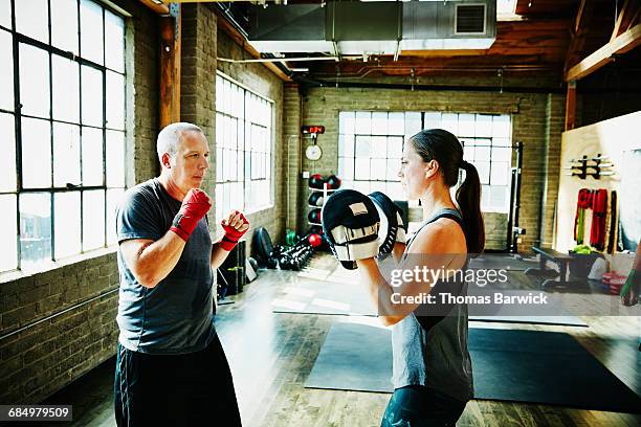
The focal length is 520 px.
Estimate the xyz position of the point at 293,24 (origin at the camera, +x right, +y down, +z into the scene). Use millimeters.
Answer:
(-299, -2117, 5785)

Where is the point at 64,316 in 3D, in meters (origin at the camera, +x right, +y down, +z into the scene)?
(-1.77, 0.71, 3.57)

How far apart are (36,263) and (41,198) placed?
436 mm

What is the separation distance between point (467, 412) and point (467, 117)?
8.02m

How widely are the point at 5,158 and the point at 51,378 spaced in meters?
1.48

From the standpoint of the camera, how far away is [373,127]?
422 inches

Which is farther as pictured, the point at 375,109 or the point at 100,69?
the point at 375,109

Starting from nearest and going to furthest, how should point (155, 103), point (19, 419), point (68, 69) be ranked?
point (19, 419) → point (68, 69) → point (155, 103)

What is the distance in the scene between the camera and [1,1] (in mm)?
3076

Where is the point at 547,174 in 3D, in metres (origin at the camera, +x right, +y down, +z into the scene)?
(4.42, -0.77, 10.08)

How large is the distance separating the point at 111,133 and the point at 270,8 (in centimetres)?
249

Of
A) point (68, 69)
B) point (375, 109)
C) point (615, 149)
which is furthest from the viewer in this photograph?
point (375, 109)

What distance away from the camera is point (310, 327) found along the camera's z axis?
5234 millimetres

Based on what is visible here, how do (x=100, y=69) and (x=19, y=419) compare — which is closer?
(x=19, y=419)

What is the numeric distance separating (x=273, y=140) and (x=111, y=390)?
22.0ft

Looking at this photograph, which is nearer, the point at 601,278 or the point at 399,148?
the point at 601,278

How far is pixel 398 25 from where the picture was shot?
5.51 meters

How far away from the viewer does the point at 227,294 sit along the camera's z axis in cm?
651

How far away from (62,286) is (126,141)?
1.53 m

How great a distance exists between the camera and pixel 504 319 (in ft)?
18.7

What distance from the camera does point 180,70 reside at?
204 inches

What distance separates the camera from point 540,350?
4.67 m

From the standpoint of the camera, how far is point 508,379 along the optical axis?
396cm
